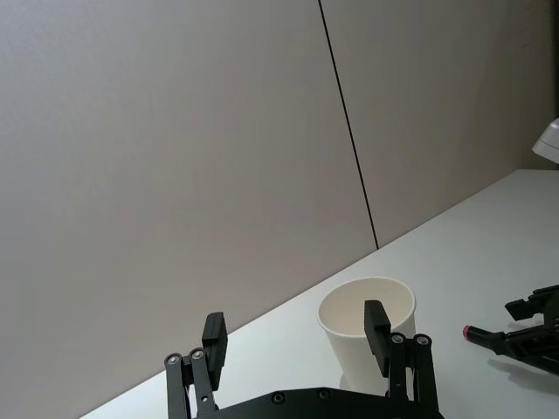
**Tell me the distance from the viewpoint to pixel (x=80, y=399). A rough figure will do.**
17in

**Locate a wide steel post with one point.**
no wide steel post in this image

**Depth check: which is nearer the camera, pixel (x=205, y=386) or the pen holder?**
pixel (x=205, y=386)

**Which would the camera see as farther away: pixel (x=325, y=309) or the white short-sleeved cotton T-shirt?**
no white short-sleeved cotton T-shirt in view

